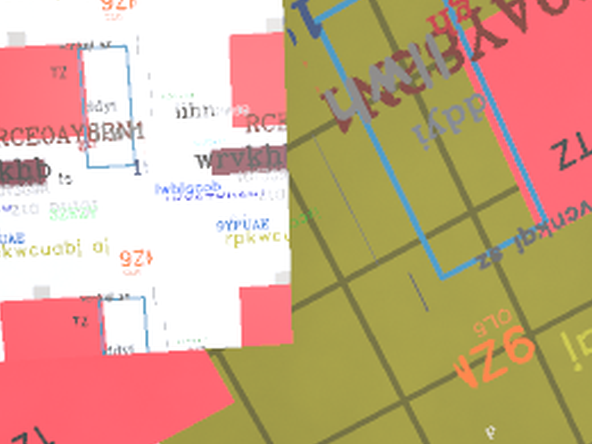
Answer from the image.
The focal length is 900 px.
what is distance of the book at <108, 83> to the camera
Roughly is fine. 0.31 metres.
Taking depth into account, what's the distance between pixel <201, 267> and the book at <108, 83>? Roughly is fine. 0.07 metres.
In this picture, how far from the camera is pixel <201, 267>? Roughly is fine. 0.32 metres.
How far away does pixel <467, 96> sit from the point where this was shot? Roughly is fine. 0.33 metres.
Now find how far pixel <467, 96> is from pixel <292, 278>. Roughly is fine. 0.09 metres.
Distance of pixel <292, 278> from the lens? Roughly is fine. 0.33 metres.
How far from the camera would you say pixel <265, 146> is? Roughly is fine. 0.32 metres.
